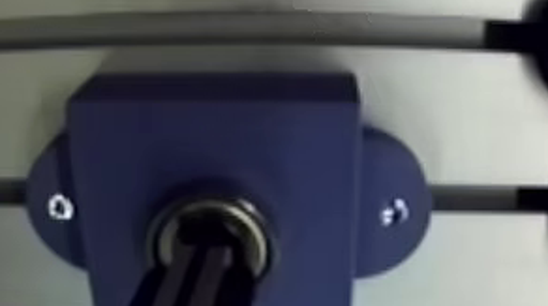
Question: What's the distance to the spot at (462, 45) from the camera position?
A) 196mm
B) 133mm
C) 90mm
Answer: A

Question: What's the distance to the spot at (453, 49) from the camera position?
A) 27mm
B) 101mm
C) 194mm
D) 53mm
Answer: C

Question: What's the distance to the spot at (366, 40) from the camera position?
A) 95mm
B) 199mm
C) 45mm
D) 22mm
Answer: B

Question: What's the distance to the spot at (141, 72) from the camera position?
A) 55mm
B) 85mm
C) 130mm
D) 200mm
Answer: D

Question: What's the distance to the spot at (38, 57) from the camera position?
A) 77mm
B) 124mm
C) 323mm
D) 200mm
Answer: D

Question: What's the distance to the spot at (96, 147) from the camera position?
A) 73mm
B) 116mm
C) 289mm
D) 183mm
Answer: D

